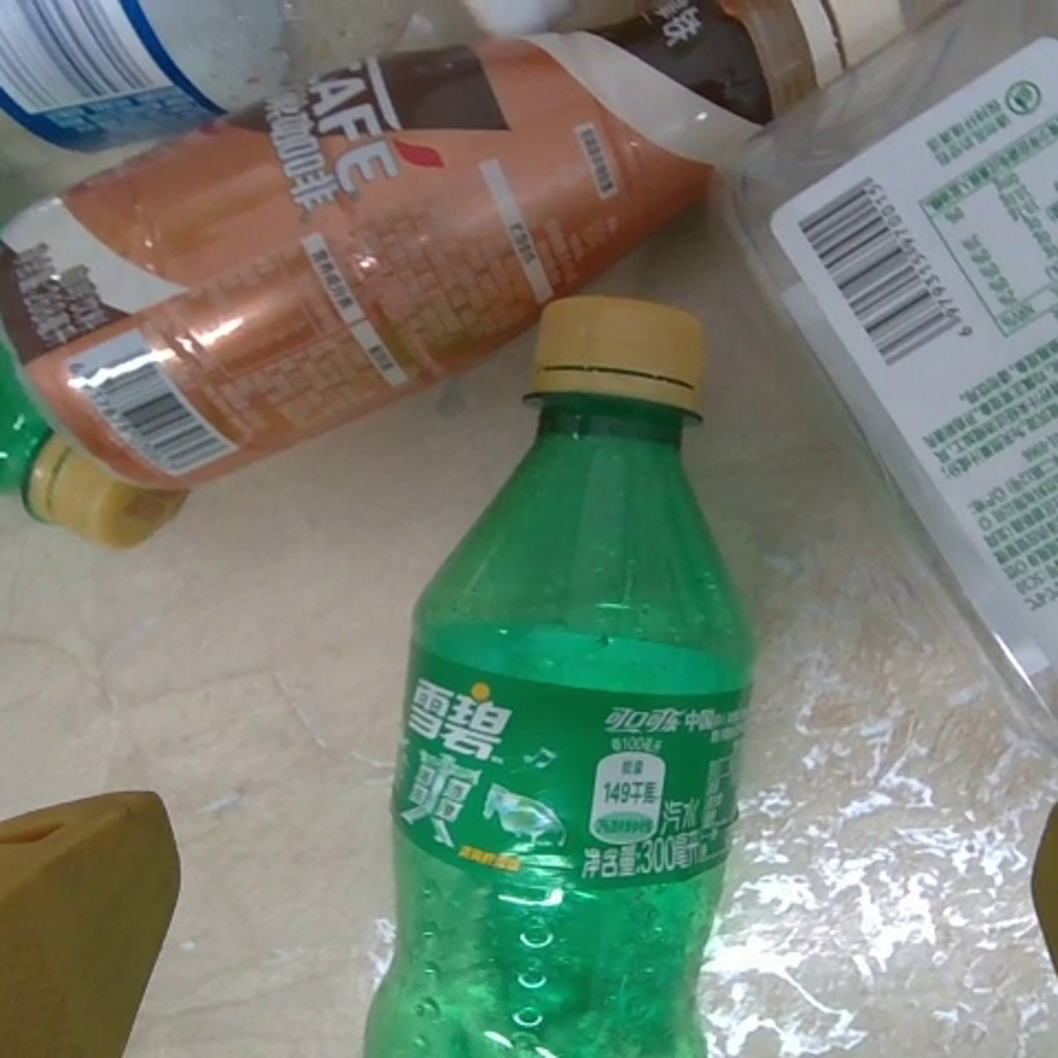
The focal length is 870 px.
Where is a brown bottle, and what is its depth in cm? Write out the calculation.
Position in the image: (340, 241)
Edges: (399, 56), (520, 332)
Size in the image = sqrt((520 - 399)**2 + (332 - 56)**2) = 301 px
Actual size ~ 5.0 cm
Distance from the camera = focal length * actual size / size in the image = 870 * 5.0 / 301 = 14.5 cm
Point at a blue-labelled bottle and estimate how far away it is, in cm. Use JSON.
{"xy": [98, 56], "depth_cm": 15.8}
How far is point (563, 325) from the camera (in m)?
0.146
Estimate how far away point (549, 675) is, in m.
0.131
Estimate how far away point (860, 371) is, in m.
0.140
